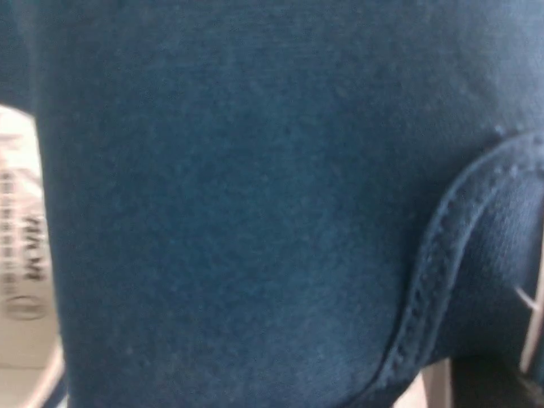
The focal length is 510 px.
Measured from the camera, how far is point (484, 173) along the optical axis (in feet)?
0.243

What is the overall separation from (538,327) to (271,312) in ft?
0.128

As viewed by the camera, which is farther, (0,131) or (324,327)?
(0,131)

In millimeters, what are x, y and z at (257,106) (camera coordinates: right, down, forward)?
(-2, -15, 77)

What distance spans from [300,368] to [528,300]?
3.5cm

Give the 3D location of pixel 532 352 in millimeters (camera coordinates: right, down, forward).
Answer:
(38, 22, 75)

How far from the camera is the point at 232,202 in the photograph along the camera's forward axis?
0.248 ft

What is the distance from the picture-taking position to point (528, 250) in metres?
0.075

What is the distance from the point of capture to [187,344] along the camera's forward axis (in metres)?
0.076

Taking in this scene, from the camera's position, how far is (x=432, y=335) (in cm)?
7.6

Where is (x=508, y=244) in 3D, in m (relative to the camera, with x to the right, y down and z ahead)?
(0.034, 0.006, 0.074)

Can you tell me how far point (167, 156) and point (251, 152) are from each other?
0.040 ft

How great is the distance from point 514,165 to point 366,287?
28 millimetres

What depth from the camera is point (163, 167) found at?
7.5 centimetres

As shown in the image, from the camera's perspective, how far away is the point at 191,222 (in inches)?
2.95

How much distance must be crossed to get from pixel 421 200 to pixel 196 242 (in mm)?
34

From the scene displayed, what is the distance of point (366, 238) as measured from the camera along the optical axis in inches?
3.11

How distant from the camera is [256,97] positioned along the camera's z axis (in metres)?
0.077

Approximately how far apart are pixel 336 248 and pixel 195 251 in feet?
0.069

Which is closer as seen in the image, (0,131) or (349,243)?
(349,243)
